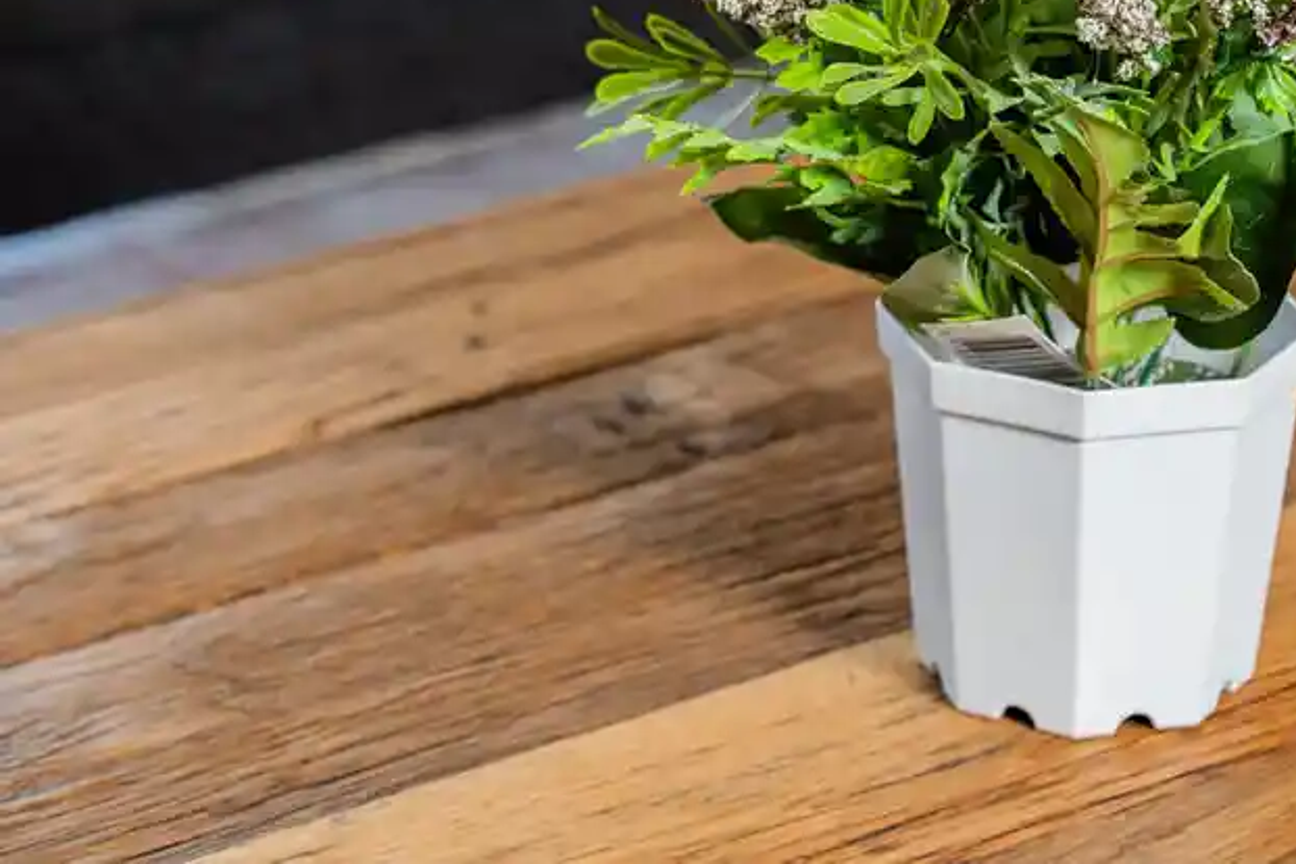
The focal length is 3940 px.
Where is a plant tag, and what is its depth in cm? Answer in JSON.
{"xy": [1007, 350], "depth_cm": 82.8}
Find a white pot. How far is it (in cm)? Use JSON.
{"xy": [1092, 529], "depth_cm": 83.0}
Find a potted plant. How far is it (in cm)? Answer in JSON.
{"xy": [1090, 67], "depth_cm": 81.8}
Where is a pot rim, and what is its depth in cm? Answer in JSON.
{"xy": [1109, 404], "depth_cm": 80.9}
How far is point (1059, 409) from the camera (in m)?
0.810
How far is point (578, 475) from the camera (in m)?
0.964
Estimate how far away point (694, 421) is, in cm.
98.7
